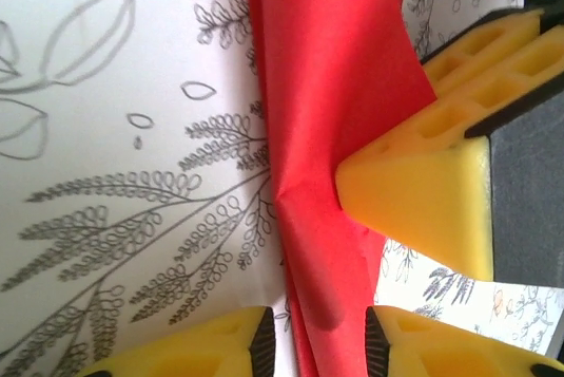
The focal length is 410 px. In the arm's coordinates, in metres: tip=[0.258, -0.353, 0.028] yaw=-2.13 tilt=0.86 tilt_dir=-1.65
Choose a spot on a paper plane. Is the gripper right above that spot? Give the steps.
Paper plane: pixel (330, 77)
Where the gripper would land: (297, 313)
Error right in the picture ≈ 0.005 m
Error up in the picture ≈ 0.056 m
Picture right, in the arm's axes = (cos(yaw), sin(yaw)) = (cos(-2.13), sin(-2.13)) = (-0.531, -0.848)
Picture up, in the arm's axes = (-sin(yaw), cos(yaw)) = (0.848, -0.531)
Move = error right * picture right + error up * picture up = 0.005 * (-0.531, -0.848) + 0.056 * (0.848, -0.531) = (0.045, -0.034) m
Target = tip + move = (0.258, -0.353) + (0.045, -0.034) = (0.303, -0.387) m
Distance to move = sqrt(0.045^2 + (-0.034)^2) = 0.056 m
Lined up (within 0.02 m)? 0.056 >= 0.02, so no
